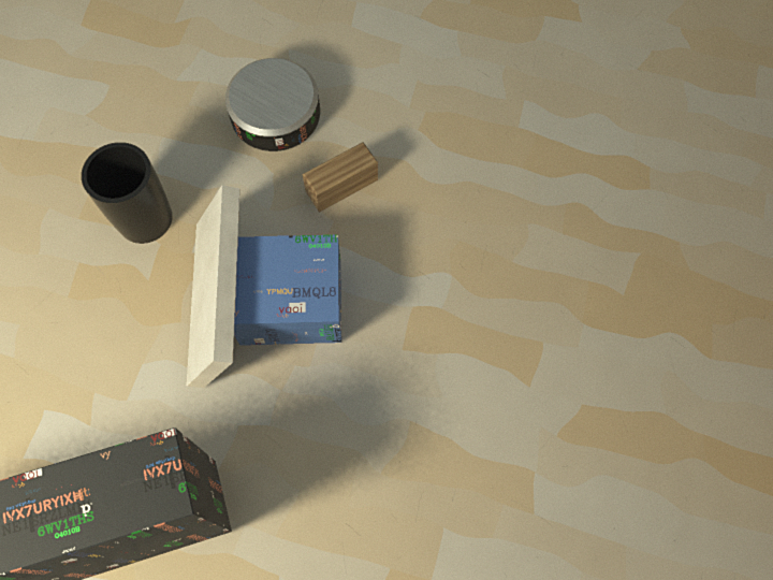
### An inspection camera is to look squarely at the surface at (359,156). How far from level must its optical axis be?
90°.

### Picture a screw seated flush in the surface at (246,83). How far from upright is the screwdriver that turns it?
0°.

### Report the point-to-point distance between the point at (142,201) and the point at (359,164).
18.6 cm.

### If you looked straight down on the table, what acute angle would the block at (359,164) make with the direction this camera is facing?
57°.

